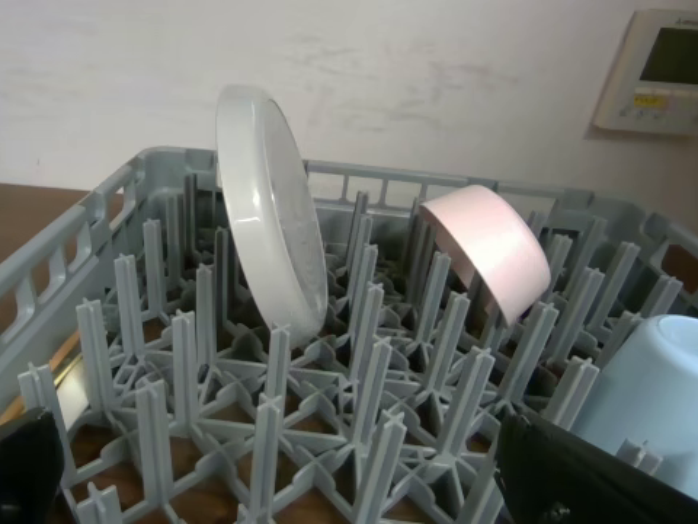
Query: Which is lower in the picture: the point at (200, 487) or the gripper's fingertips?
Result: the point at (200, 487)
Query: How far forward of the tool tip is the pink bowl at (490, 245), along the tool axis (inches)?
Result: 9.2 inches
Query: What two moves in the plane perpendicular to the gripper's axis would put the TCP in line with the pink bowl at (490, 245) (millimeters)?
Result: right 146 millimeters; down 56 millimeters
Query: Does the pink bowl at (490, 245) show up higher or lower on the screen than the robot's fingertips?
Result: higher
